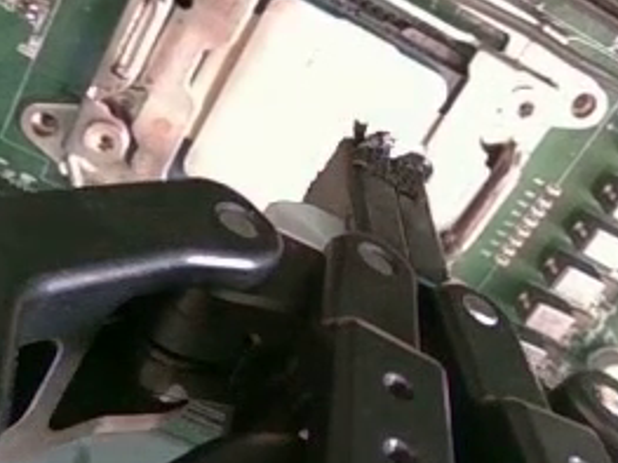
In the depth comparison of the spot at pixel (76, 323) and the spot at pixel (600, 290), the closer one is the spot at pixel (76, 323).
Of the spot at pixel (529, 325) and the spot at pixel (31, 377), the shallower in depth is the spot at pixel (31, 377).
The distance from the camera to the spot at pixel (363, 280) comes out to 11cm.
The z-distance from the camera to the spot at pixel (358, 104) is 18cm.
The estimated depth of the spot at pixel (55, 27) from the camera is 18cm.
